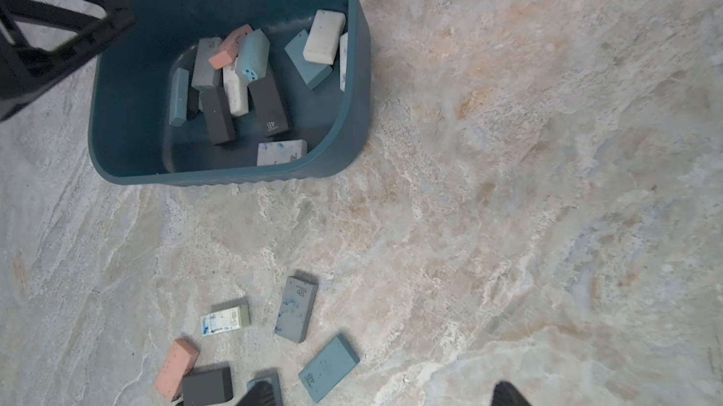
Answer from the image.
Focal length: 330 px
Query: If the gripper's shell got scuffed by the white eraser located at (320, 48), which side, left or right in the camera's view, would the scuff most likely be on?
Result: left
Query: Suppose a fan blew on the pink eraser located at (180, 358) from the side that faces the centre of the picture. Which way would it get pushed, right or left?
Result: left
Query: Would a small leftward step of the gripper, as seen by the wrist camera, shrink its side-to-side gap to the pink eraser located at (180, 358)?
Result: yes
